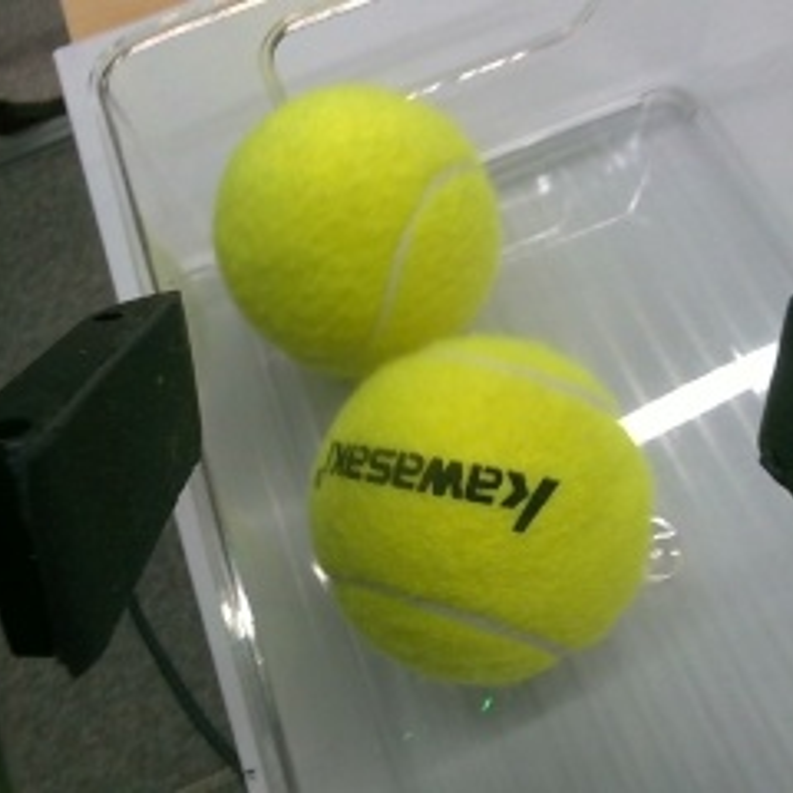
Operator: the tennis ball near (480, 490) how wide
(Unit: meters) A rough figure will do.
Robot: About 0.06 m.
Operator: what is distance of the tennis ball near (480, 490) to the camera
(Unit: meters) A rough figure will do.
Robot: Looks like 0.12 m.
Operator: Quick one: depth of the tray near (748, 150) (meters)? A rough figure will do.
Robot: Its depth is about 0.21 m.
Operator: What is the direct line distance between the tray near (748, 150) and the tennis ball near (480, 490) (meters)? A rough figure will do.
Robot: Roughly 0.15 m in a straight line.
